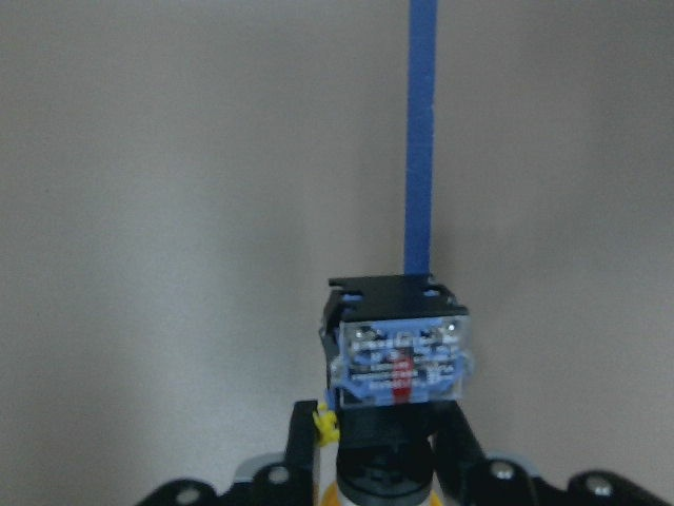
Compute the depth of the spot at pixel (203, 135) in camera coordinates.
roughly 195 mm
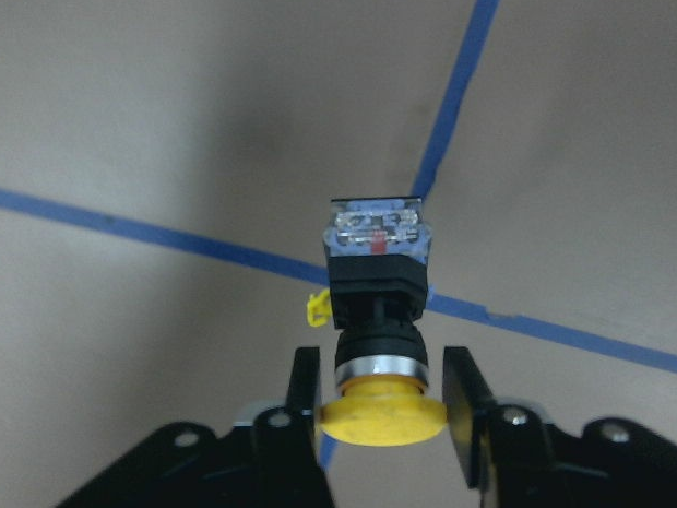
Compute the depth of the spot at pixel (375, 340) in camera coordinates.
roughly 147 mm
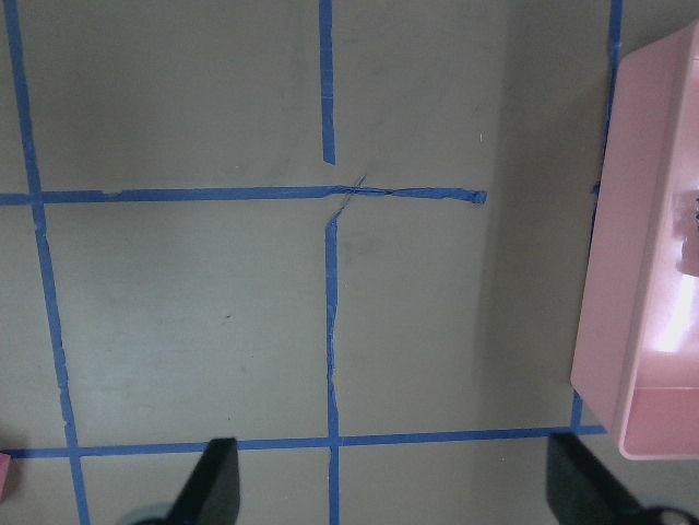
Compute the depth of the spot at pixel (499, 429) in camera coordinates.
roughly 487 mm
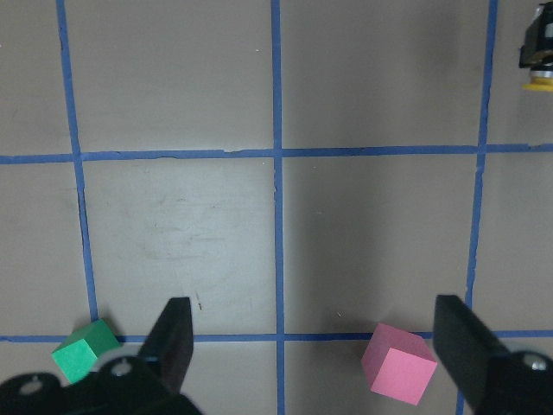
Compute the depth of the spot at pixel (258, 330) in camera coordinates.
roughly 518 mm
